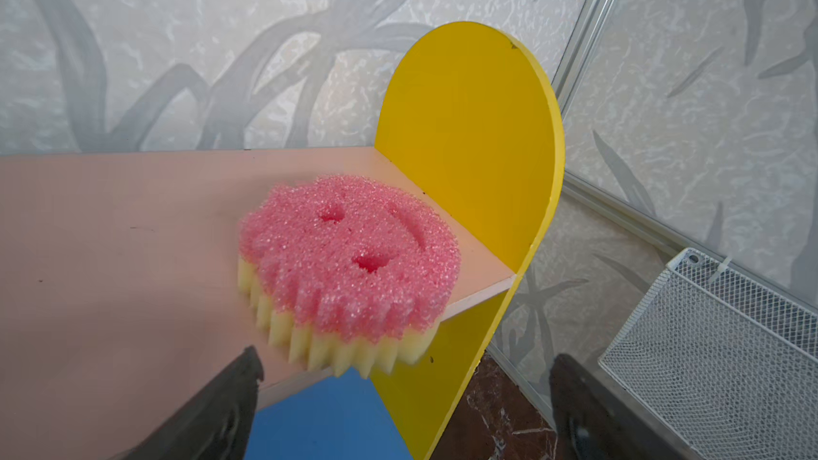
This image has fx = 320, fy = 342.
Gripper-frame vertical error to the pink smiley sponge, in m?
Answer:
up: 0.001 metres
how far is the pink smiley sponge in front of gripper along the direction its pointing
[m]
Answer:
0.051 metres
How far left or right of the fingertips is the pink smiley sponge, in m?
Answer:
left: 0.023 metres
